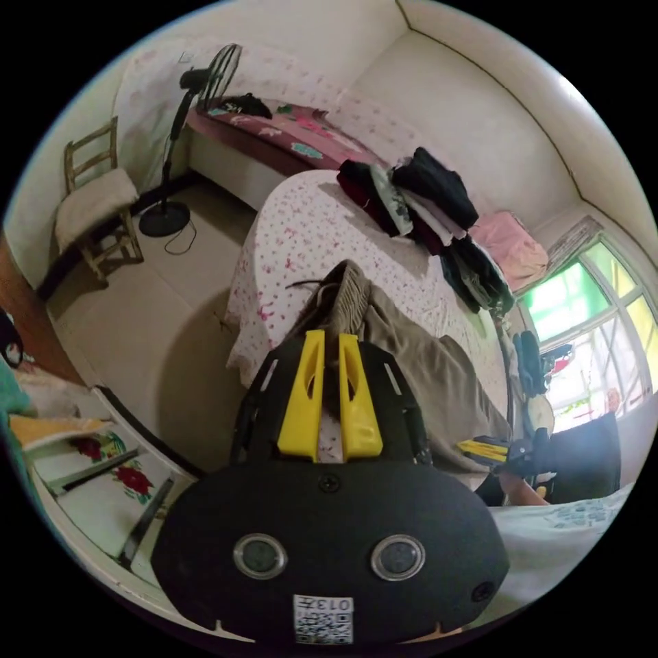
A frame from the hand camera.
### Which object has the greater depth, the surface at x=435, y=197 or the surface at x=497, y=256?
the surface at x=497, y=256

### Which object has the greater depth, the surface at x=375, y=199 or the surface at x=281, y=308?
the surface at x=375, y=199

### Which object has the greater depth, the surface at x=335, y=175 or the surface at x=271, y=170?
the surface at x=271, y=170

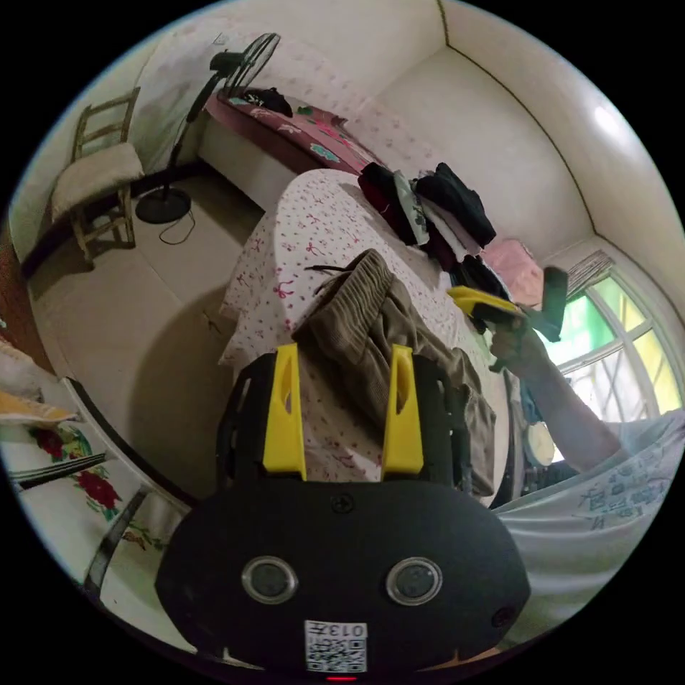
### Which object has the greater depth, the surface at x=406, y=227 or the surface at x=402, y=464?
the surface at x=406, y=227

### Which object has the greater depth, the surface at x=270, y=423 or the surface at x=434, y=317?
the surface at x=434, y=317

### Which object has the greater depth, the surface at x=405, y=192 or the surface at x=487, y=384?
the surface at x=487, y=384

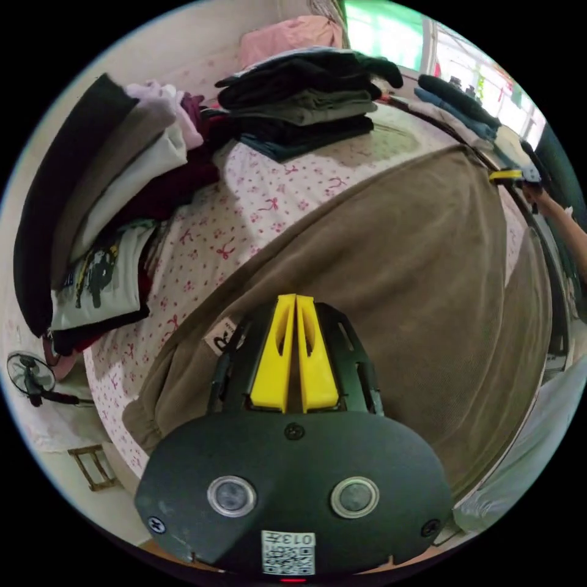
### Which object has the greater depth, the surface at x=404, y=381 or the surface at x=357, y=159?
the surface at x=357, y=159

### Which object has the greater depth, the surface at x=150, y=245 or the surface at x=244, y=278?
the surface at x=150, y=245

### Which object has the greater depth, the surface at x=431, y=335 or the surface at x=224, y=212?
the surface at x=224, y=212

